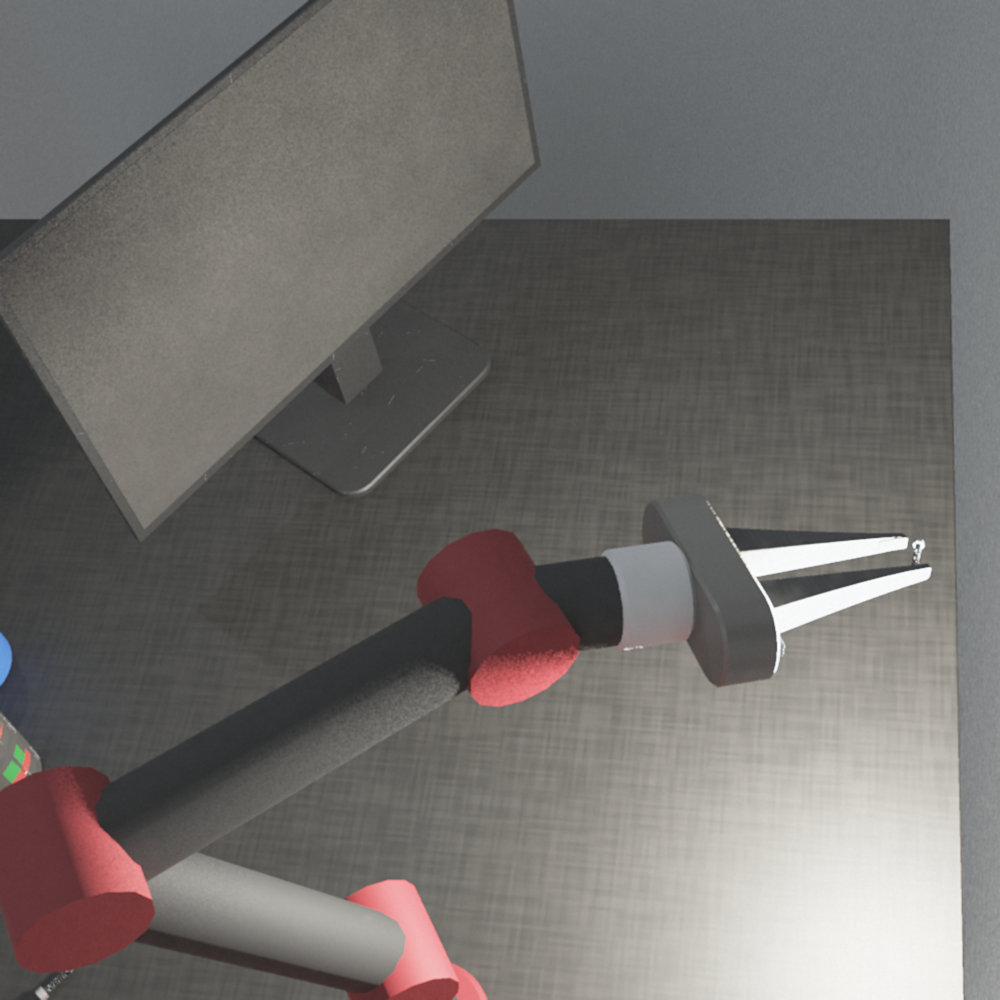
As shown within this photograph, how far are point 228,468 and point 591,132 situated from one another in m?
1.364

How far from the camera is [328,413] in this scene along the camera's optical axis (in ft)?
5.209

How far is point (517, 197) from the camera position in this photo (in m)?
2.656

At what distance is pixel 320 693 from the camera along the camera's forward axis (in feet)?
2.811

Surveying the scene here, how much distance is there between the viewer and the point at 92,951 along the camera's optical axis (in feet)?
2.641

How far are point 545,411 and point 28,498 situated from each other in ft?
1.757

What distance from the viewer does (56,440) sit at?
64.34 inches

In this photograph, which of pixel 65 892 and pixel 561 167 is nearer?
pixel 65 892

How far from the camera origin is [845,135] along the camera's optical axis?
2.625 m

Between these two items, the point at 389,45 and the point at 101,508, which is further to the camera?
the point at 101,508

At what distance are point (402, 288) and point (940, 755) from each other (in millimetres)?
676

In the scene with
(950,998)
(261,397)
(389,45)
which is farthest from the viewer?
(261,397)

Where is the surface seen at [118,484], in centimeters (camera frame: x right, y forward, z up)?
(-33.4, 136.7, 1.4)

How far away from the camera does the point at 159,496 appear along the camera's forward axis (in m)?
1.418

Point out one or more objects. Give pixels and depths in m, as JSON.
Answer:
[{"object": "monitor", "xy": [279, 254], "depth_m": 1.383}]

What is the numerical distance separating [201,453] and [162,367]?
0.395 feet

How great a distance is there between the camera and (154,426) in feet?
4.482

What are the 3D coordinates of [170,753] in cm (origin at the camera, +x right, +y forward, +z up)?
(-17.6, 83.3, -13.5)
